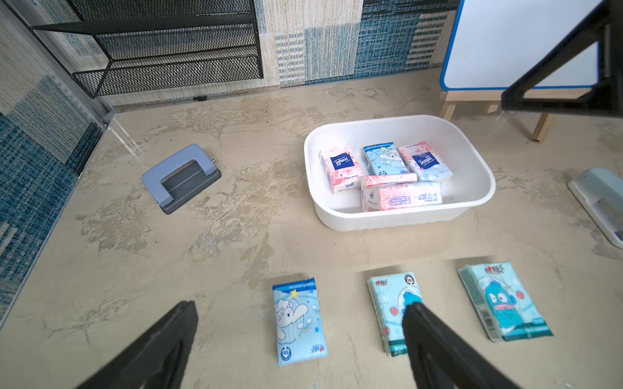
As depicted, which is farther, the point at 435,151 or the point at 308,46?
the point at 308,46

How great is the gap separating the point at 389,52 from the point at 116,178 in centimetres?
64.1

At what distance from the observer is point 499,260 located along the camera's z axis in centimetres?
28.4

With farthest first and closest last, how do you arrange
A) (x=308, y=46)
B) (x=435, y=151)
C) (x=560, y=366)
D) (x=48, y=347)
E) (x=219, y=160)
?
(x=308, y=46)
(x=219, y=160)
(x=435, y=151)
(x=48, y=347)
(x=560, y=366)

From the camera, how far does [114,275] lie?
29.5 cm

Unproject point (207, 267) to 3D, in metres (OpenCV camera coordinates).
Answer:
(-0.128, 0.100, 0.296)

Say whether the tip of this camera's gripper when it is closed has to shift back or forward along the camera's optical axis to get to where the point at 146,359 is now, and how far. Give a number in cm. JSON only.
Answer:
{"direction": "back", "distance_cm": 2.5}

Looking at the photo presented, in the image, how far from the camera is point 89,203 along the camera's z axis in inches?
14.32

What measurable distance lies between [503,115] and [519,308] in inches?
14.82

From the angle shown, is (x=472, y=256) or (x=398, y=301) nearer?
(x=398, y=301)

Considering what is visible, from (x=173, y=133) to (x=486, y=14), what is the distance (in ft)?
1.83

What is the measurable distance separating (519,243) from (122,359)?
1.376 feet

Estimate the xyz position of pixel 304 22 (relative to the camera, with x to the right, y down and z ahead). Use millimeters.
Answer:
(7, -335, 469)

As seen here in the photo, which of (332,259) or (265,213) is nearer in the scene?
(332,259)

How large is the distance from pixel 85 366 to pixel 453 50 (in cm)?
61.2

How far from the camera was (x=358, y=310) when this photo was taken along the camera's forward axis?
0.851 ft

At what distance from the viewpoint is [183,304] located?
0.12m

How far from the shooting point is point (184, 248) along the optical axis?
1.022 ft

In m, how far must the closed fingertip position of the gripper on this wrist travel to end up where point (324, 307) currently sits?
0.19

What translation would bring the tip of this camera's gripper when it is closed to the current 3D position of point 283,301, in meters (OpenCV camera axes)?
(-0.020, 0.067, 0.147)

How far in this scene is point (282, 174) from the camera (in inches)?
15.06

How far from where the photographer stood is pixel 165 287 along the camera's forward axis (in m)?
0.28

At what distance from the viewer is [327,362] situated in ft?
0.76

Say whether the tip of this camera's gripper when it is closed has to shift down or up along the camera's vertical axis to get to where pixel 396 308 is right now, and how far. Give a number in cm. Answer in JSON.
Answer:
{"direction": "down", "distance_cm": 7.1}

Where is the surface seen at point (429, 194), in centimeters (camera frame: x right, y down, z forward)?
(14.9, 0.7, 25.3)

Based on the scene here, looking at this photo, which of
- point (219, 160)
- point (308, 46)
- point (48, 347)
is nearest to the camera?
point (48, 347)

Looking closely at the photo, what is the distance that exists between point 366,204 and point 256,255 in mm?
166
